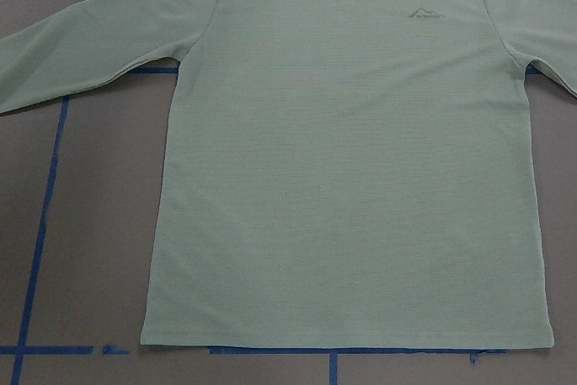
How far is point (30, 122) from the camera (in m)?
0.863
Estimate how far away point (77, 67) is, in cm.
89.3
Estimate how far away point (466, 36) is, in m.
0.922
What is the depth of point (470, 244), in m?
0.804
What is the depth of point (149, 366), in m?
0.747
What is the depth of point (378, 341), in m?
0.756
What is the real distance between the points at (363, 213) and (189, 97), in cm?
31.3
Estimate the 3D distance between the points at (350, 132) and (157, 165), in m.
0.283
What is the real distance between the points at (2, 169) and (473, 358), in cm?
69.8
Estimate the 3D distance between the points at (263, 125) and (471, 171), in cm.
30.9
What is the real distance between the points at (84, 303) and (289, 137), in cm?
34.9
